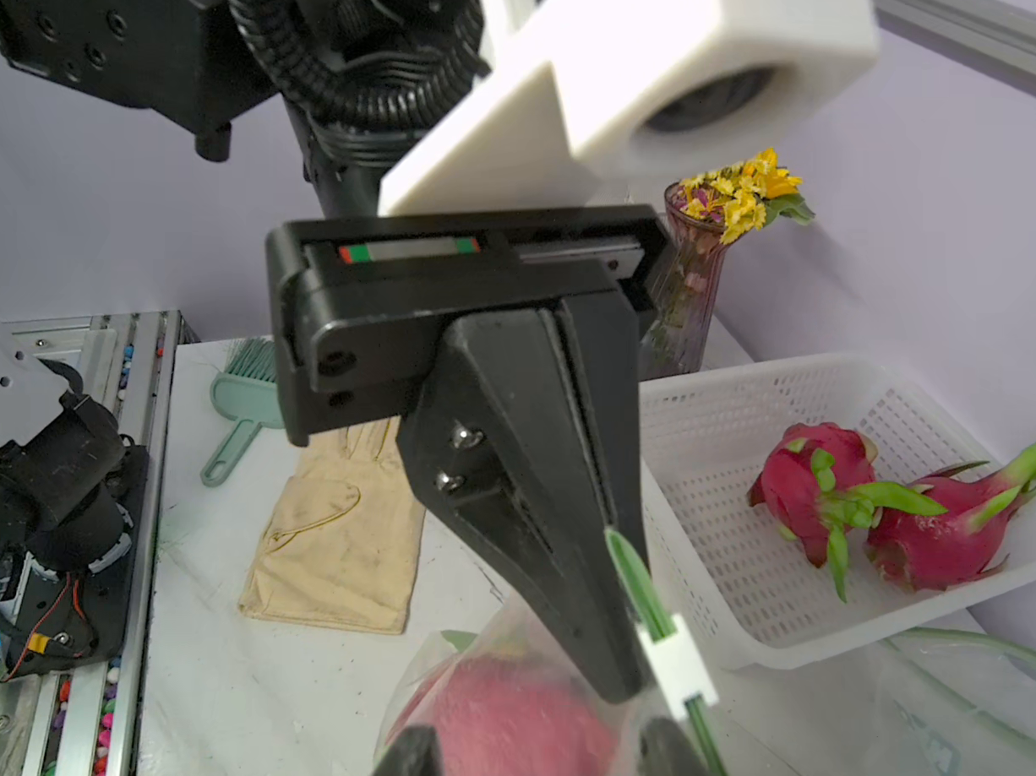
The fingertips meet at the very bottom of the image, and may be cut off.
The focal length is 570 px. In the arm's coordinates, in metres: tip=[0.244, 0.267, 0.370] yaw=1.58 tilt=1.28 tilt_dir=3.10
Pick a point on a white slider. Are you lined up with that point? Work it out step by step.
White slider: pixel (680, 664)
Spot straight below the gripper: below the picture
Error right in the picture ≈ 0.022 m
Error up in the picture ≈ 0.011 m
Picture right, in the arm's axes = (cos(yaw), sin(yaw)) = (cos(1.58), sin(1.58)) = (-0.009, 1.000)
Picture up, in the arm's axes = (-sin(yaw), cos(yaw)) = (-1.000, -0.009)
Move = error right * picture right + error up * picture up = 0.022 * (-0.009, 1.000) + 0.011 * (-1.000, -0.009) = (-0.011, 0.022) m
Target = tip + move = (0.244, 0.267) + (-0.011, 0.022) = (0.233, 0.289) m
Length of the move = sqrt((-0.011)^2 + 0.022^2) = 0.025 m
Lined up (within 0.02 m)? 0.025 >= 0.02, so no
